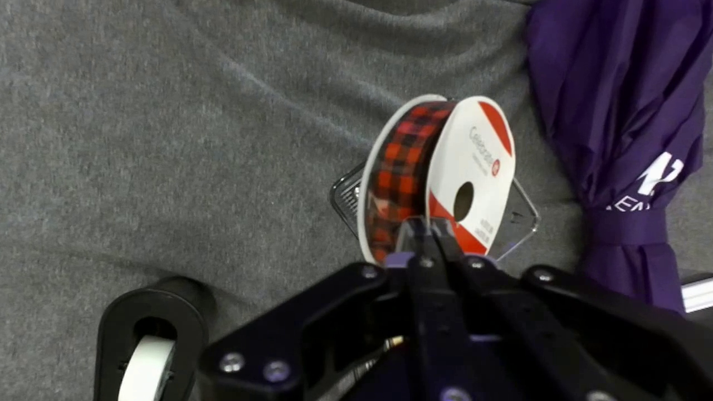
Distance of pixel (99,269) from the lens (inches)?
11.6
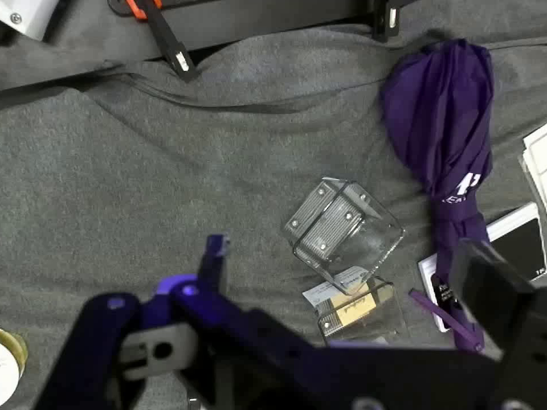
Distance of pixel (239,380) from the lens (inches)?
3.9
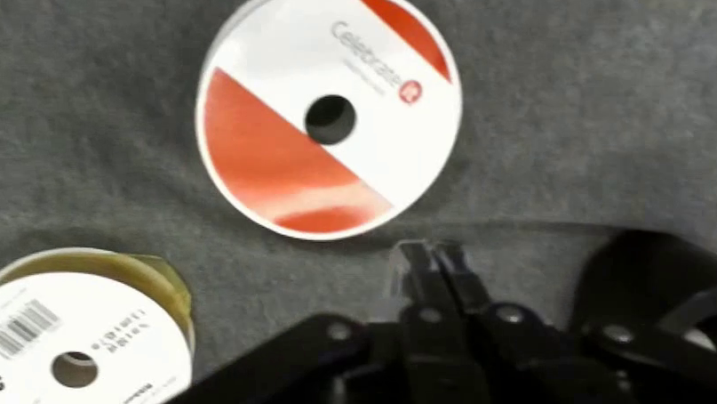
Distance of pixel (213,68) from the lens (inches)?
9.0
